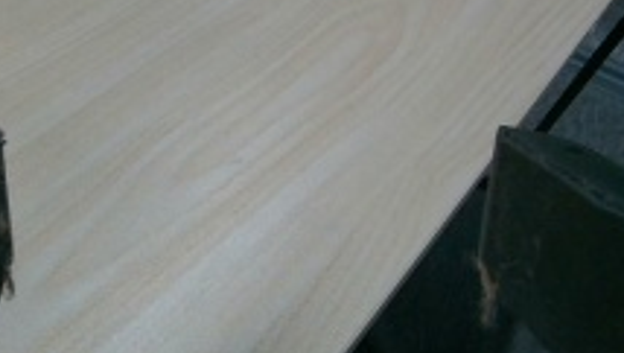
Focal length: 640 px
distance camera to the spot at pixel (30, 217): 6.6 inches
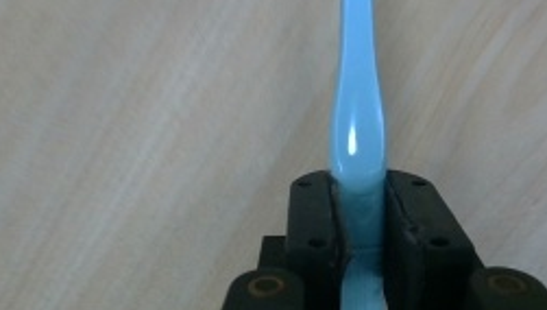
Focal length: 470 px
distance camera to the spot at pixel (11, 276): 5.2 inches
